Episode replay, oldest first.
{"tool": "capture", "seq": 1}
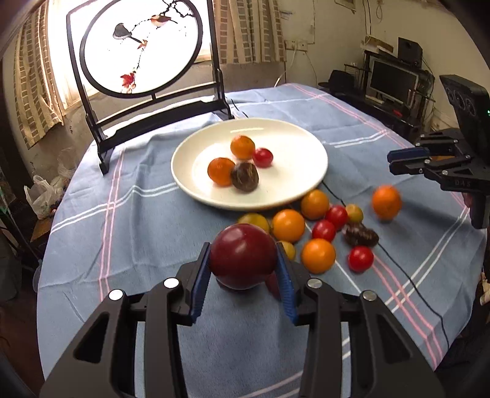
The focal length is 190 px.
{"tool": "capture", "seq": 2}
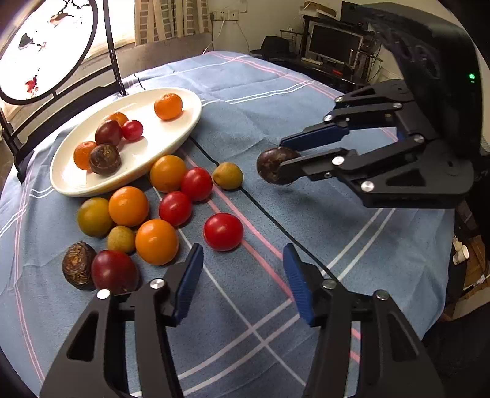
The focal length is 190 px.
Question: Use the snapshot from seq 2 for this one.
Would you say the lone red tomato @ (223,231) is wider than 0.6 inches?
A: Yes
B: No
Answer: A

